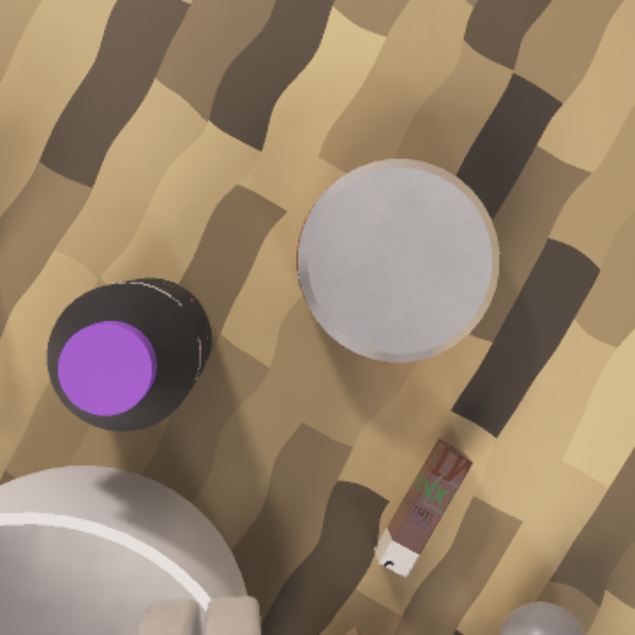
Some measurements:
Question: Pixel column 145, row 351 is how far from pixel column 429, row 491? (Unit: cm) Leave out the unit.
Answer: 16.2

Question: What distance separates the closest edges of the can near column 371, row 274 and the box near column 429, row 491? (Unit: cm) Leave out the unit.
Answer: 4.1

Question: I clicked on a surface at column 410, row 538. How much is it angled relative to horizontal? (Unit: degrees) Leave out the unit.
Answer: 0

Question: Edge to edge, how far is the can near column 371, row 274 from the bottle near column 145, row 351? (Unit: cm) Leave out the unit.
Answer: 4.3

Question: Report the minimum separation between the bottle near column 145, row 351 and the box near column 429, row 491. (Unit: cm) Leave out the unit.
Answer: 10.8

